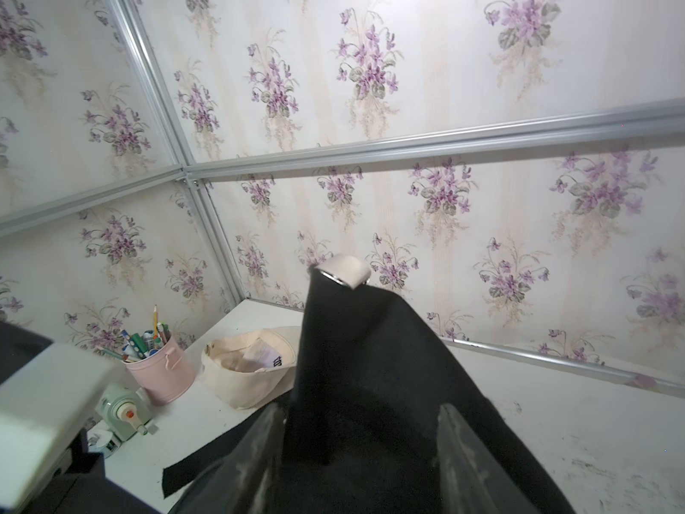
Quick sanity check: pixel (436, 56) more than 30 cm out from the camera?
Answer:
yes
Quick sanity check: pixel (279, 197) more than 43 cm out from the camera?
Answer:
yes
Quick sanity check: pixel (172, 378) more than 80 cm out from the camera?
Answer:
no
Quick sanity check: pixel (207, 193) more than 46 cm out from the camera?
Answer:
yes
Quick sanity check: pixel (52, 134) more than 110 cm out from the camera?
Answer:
no
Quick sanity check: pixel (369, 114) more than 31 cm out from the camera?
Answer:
yes
